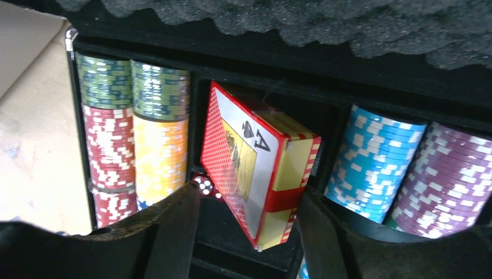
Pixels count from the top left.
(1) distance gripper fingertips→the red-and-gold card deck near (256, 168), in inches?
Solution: The distance from the fingertips to the red-and-gold card deck near (256, 168) is 1.1 inches.
